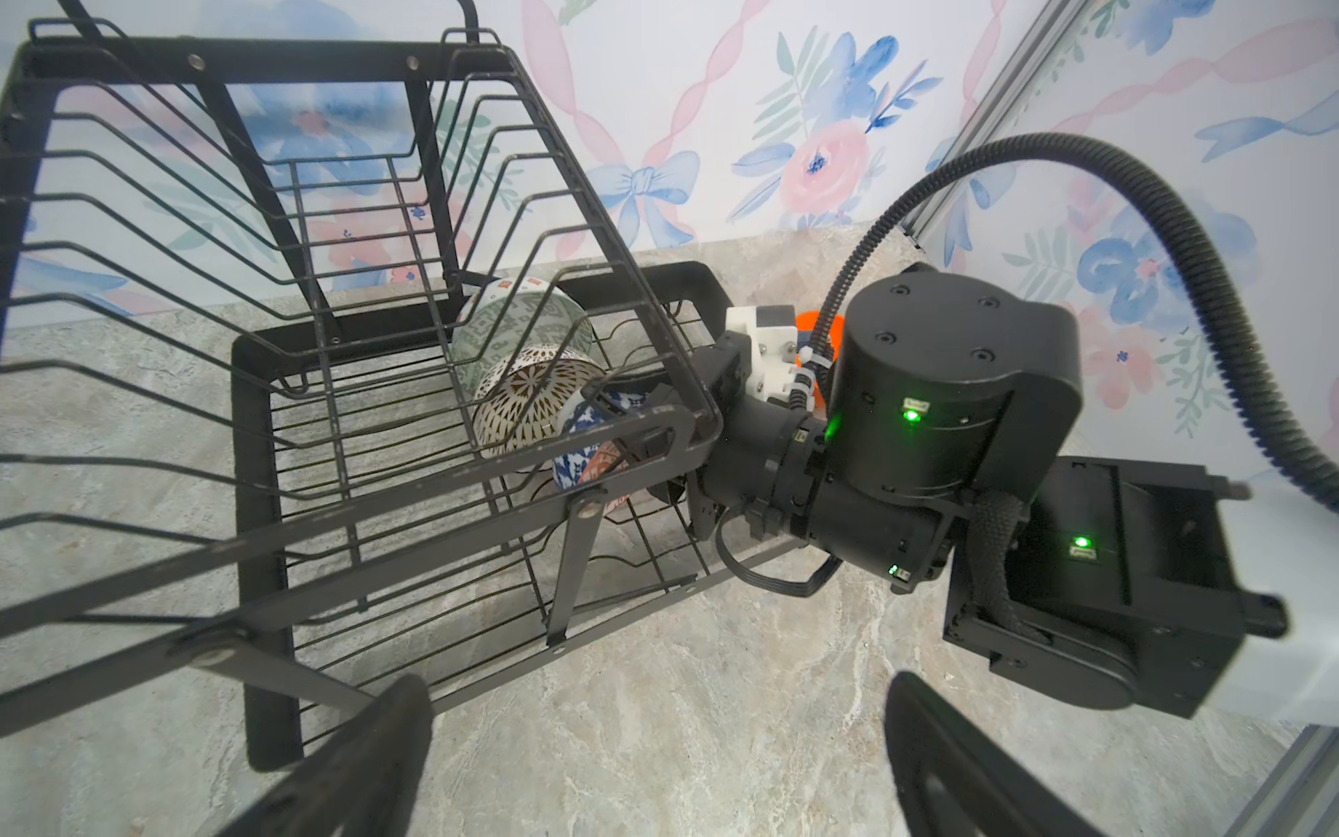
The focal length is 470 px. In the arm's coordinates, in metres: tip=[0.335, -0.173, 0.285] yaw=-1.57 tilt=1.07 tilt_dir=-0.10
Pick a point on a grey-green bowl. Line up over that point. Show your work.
Grey-green bowl: pixel (521, 326)
Spot straight below the gripper: (578, 753)
Gap right in the picture ~ -0.071 m
Gap up in the picture ~ 0.246 m
Picture right, in the arm's axes = (cos(yaw), sin(yaw)) = (cos(-1.57), sin(-1.57)) = (0.001, -1.000)
Picture up, in the arm's axes = (-sin(yaw), cos(yaw)) = (1.000, 0.001)
Move = gap right * picture right + gap up * picture up = -0.071 * (0.001, -1.000) + 0.246 * (1.000, 0.001) = (0.246, 0.071) m
New position = tip + move = (0.335, -0.173) + (0.246, 0.071) = (0.581, -0.102) m
Length of the move = sqrt(0.246**2 + 0.071**2) = 0.256 m
Lined up already (within 0.02 m)? 0.256 >= 0.02, so no
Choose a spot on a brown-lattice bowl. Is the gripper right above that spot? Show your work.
Brown-lattice bowl: pixel (535, 399)
Spot straight below the gripper: (578, 753)
Gap right in the picture ~ -0.054 m
Gap up in the picture ~ 0.196 m
Picture right, in the arm's axes = (cos(yaw), sin(yaw)) = (cos(-1.57), sin(-1.57)) = (0.001, -1.000)
Picture up, in the arm's axes = (-sin(yaw), cos(yaw)) = (1.000, 0.001)
Move = gap right * picture right + gap up * picture up = -0.054 * (0.001, -1.000) + 0.196 * (1.000, 0.001) = (0.196, 0.054) m
New position = tip + move = (0.335, -0.173) + (0.196, 0.054) = (0.531, -0.119) m
Length of the move = sqrt(0.196**2 + 0.054**2) = 0.203 m
Lined up (within 0.02 m)? 0.203 >= 0.02, so no
